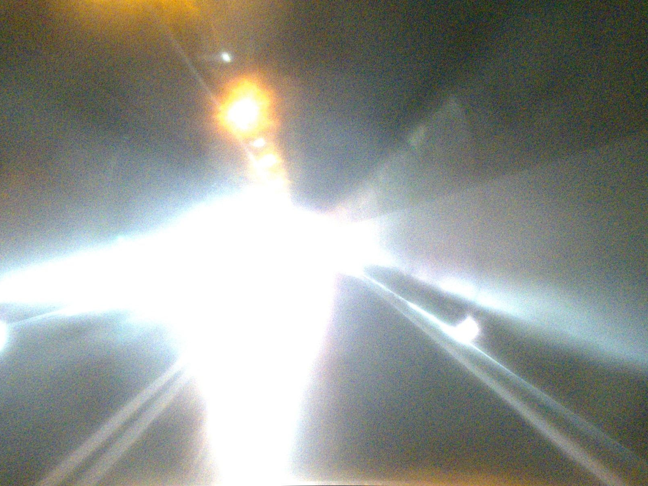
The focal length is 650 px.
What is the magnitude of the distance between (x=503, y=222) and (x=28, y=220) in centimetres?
1065

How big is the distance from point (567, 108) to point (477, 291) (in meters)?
6.21

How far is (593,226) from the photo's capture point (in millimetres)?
8956

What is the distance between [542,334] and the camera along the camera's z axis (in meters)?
9.49

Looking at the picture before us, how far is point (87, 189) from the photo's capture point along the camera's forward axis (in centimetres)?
1921

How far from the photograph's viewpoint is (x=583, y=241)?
907cm

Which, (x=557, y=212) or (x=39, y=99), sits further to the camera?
(x=39, y=99)

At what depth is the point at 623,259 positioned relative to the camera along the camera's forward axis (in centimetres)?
786

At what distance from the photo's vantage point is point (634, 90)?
7344 mm

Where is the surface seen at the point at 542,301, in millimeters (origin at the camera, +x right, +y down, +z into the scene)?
(3456, 888, 10286)

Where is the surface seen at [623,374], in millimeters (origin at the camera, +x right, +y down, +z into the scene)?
(3191, 1338, 6924)

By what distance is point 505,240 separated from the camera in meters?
12.6

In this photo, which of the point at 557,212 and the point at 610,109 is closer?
the point at 610,109

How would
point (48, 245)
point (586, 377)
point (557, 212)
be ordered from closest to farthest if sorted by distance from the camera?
point (586, 377)
point (557, 212)
point (48, 245)

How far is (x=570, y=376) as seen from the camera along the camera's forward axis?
22.7 feet

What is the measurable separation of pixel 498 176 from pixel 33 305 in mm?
9899

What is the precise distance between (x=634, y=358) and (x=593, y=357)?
2.06ft

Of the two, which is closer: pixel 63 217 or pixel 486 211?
pixel 486 211

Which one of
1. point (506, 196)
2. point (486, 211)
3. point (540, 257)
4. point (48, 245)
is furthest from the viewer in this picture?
point (48, 245)

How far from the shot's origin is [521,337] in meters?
9.39

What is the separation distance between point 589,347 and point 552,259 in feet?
6.90

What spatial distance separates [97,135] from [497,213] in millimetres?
11371

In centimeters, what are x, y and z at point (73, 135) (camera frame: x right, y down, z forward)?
(-661, -271, 1735)
